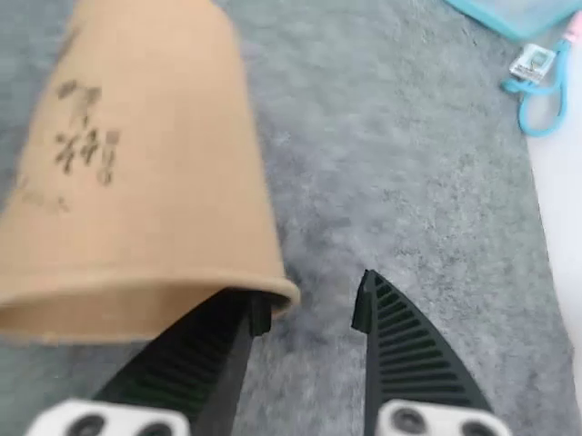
nearer to lens (the surface at <468, 76> / the surface at <294, 115>): the surface at <294, 115>
the surface at <291, 18> distance to camera: 0.221 metres
direct distance the surface at <557, 390>–the surface at <294, 115>: 0.275 metres
